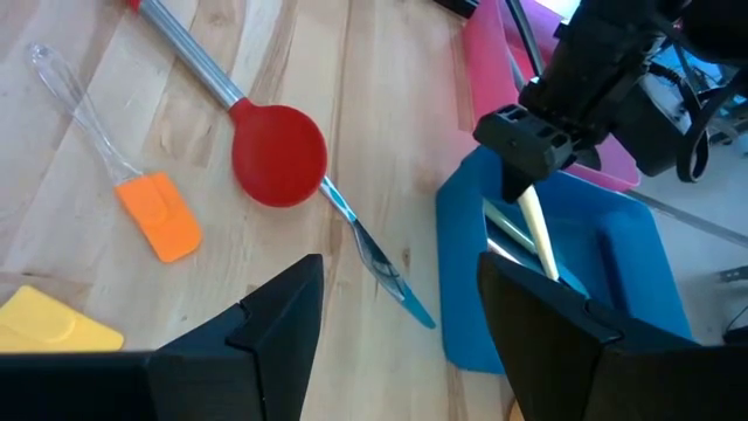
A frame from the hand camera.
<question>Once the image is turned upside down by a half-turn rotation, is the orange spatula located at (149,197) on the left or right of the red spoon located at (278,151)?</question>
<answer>right</answer>
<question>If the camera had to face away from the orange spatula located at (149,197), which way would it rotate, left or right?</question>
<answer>right</answer>
